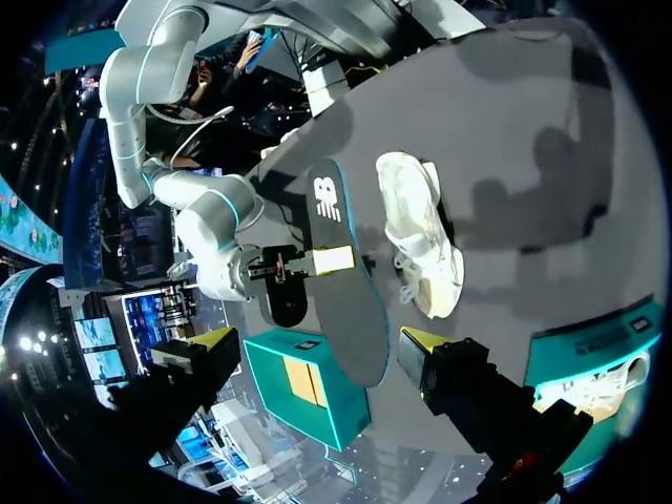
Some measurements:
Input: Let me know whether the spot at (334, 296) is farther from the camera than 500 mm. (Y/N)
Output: N
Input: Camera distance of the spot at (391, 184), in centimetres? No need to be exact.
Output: It's about 33 cm away.
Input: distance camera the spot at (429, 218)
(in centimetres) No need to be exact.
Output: I'd estimate 28 cm.
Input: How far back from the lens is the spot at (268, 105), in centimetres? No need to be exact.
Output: Around 137 cm.
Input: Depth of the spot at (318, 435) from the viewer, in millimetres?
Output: The spot at (318, 435) sits about 479 mm away.
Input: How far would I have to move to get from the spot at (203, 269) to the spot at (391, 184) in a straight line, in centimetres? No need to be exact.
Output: Straight line: 38 cm.
